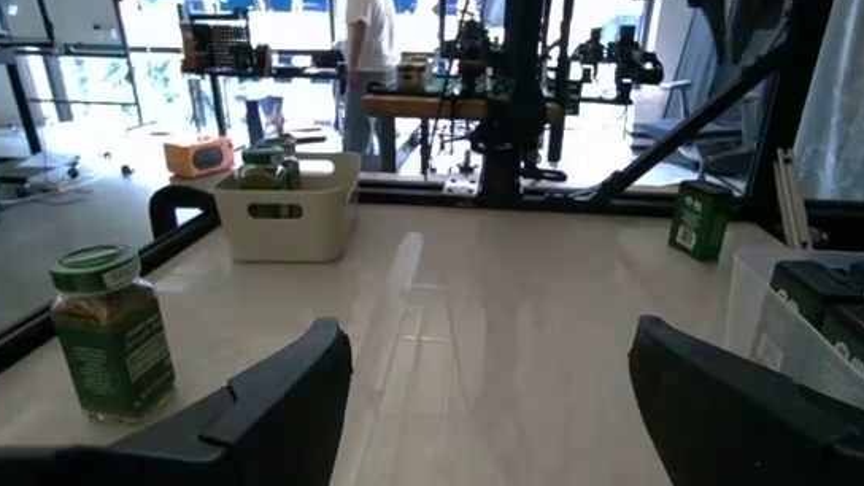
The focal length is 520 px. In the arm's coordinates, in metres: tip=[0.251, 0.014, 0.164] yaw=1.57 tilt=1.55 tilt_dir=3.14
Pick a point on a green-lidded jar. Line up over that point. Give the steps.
Green-lidded jar: at (110, 331)
Spot straight below the gripper: below the image
Offset right in the image ≈ -0.210 m
Offset up in the image ≈ 0.178 m
Image right, in the arm's axes = (cos(yaw), sin(yaw)) = (cos(1.57), sin(1.57)) = (0.001, 1.000)
Image up, in the arm's axes = (-sin(yaw), cos(yaw)) = (-1.000, 0.001)
Move = offset right × image right + offset up × image up = -0.210 × (0.001, 1.000) + 0.178 × (-1.000, 0.001) = (-0.178, -0.210) m
Goal = tip + move = (0.251, 0.014) + (-0.178, -0.210) = (0.073, -0.196) m
Length of the move = √((-0.178)² + (-0.210)²) = 0.275 m
Lined up to begin with (within 0.02 m)? 0.275 ≥ 0.02, so no
